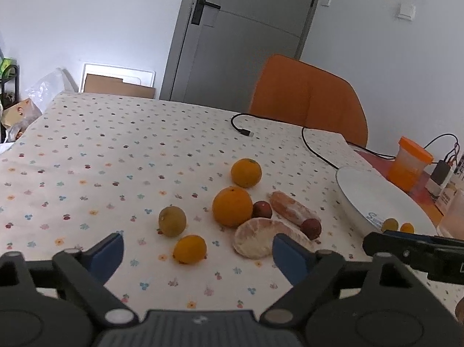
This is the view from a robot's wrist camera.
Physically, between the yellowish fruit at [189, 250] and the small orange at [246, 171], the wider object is the small orange.
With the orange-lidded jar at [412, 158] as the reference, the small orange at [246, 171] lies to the left in the picture.
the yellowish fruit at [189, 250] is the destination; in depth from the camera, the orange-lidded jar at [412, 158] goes closer
